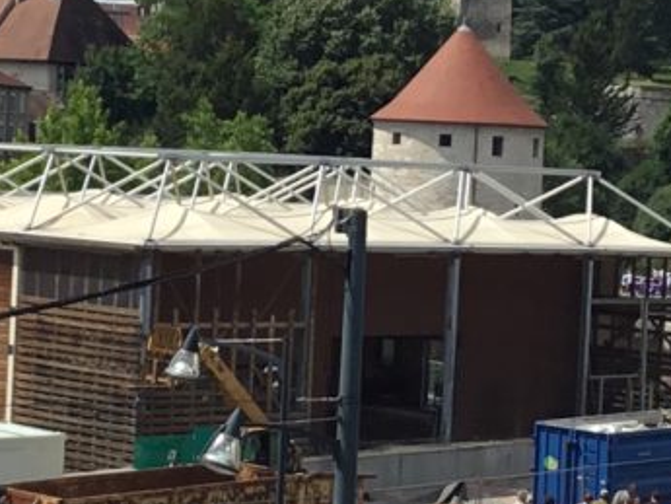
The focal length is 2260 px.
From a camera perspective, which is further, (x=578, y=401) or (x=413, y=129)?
(x=413, y=129)

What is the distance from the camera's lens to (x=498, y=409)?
47850mm

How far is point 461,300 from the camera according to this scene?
46.8m

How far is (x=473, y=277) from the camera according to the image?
46.9 meters

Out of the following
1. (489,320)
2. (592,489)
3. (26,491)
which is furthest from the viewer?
(489,320)

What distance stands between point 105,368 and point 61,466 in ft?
17.4

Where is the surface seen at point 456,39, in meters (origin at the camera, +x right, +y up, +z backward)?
(3.44, 6.05, -64.32)

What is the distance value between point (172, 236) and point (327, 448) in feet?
18.8

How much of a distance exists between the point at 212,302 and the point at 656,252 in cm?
1148

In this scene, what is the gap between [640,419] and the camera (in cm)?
4034

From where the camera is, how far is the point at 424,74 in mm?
64008

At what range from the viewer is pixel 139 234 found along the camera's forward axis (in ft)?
135

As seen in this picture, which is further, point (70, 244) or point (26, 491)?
point (70, 244)

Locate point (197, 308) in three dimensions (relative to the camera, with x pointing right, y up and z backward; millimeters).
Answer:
(-2506, -1025, -41324)

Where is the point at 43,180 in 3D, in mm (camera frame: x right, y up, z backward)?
(-5561, 1377, -43491)

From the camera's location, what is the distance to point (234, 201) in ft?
148

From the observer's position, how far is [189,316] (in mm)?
41523

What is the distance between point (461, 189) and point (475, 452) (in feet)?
18.4

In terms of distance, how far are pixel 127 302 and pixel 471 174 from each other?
9.59 metres

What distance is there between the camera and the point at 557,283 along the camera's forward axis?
48.9 meters

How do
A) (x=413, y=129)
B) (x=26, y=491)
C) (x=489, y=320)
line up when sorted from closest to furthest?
1. (x=26, y=491)
2. (x=489, y=320)
3. (x=413, y=129)

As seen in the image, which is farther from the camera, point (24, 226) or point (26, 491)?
point (24, 226)

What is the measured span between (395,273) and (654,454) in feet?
28.3
